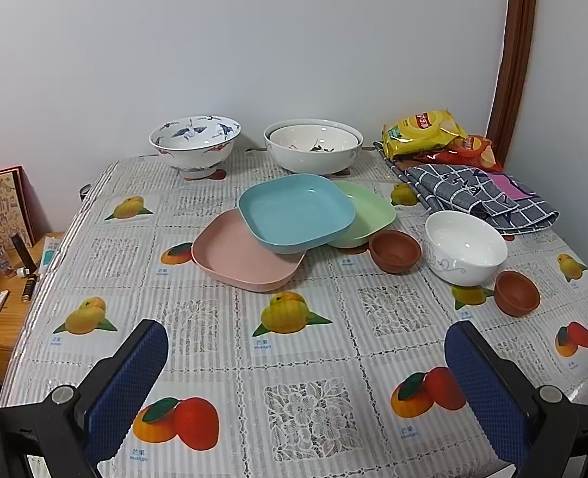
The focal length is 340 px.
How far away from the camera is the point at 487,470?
0.224 meters

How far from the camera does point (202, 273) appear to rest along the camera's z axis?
417 mm

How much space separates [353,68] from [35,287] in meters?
0.862

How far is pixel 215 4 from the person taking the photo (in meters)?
0.540

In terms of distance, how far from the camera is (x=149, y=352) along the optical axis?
9.7 cm

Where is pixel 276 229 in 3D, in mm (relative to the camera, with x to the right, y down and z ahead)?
(-24, -12, 456)

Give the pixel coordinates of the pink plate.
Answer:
[247, 261]

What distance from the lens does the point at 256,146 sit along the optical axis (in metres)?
0.740

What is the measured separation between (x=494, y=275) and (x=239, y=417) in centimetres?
39.0

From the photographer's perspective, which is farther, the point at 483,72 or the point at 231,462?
the point at 483,72

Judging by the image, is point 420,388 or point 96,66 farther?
point 96,66

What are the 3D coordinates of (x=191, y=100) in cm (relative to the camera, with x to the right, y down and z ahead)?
(-22.4, -29.6, 65.4)

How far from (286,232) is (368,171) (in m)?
0.299

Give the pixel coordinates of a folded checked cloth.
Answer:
[481,193]

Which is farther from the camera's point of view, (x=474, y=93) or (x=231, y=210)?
(x=474, y=93)

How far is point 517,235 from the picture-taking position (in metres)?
0.502

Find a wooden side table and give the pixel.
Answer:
(2, 329)

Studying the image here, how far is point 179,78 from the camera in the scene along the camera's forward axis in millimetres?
621

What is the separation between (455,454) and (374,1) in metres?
0.789

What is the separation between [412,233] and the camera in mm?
501
